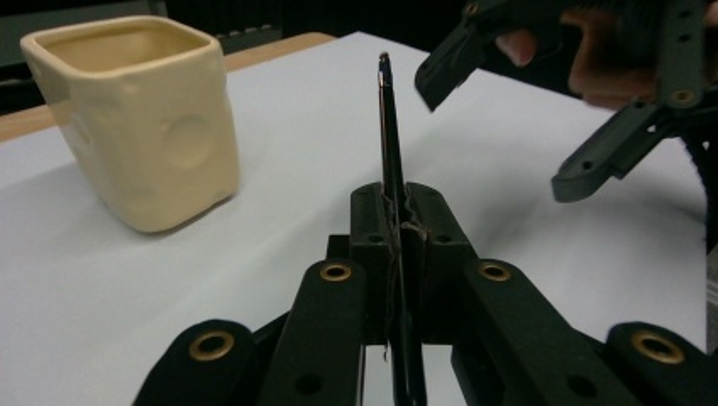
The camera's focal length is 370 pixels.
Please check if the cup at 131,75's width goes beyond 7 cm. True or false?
true

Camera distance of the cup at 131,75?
0.176 m

